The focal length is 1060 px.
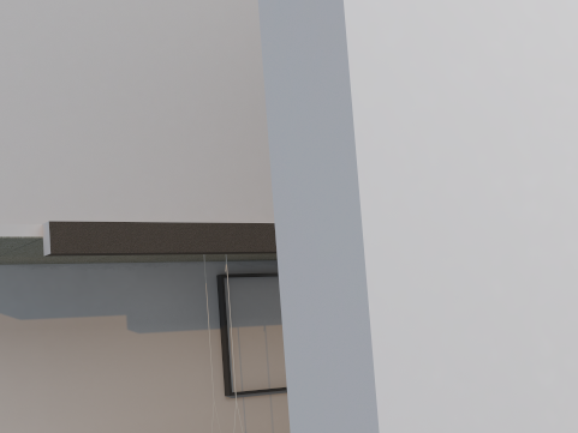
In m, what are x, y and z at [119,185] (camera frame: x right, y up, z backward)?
(-1.71, 0.31, -10.97)

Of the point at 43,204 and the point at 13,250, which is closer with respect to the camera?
the point at 13,250

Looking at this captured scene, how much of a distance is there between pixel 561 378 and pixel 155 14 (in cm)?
885

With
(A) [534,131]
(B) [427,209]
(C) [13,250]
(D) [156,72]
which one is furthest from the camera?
(D) [156,72]

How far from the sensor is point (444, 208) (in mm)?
3227

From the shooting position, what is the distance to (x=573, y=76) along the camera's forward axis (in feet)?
11.9

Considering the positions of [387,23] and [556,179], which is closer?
[387,23]

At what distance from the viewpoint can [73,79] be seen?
10902 mm

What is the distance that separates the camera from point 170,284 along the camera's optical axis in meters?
11.1

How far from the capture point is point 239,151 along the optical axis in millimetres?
11764

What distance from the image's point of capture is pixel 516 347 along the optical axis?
3293mm

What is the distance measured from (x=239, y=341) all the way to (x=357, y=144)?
8.45 meters

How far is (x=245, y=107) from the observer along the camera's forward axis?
39.0 feet

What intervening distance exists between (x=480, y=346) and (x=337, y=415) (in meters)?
0.49

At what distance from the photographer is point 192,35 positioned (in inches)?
460

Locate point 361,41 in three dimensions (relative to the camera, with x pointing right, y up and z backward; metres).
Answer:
(0.21, 0.52, -3.16)

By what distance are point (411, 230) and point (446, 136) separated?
34cm

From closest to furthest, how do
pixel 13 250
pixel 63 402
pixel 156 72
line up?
pixel 13 250, pixel 63 402, pixel 156 72

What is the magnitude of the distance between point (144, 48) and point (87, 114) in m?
1.01

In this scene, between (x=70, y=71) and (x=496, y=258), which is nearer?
(x=496, y=258)

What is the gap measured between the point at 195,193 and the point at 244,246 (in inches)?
86.5

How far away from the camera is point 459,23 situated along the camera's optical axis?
11.1ft

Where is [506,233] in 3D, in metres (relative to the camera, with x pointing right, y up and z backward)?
(0.69, -0.05, -3.35)
